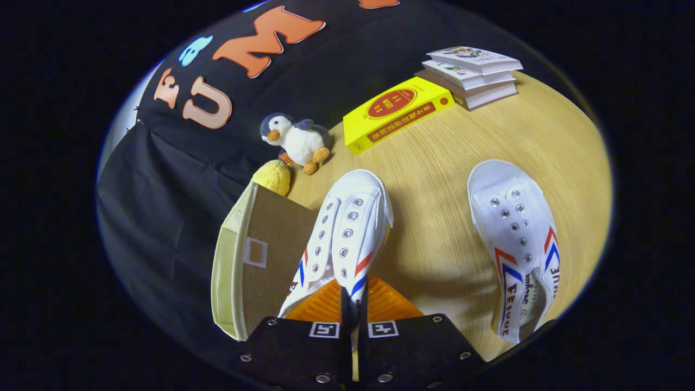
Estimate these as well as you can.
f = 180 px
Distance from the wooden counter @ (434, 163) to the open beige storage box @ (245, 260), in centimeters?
30.9 cm

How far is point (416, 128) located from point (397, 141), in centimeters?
5.1 cm

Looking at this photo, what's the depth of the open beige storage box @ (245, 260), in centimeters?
17.1 cm

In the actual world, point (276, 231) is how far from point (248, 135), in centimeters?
83.4 cm

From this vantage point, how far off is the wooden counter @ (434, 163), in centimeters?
25.8 cm

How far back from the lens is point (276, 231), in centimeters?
23.8 cm

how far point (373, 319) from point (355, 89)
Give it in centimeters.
74.1 cm

